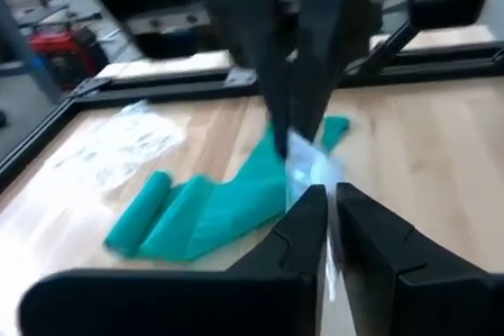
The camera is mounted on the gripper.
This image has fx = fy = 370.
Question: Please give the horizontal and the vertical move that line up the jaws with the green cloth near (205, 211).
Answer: Left 10.3 centimeters, down 14.8 centimeters.

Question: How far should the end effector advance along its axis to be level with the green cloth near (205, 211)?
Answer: Approximately 23.4 centimeters.

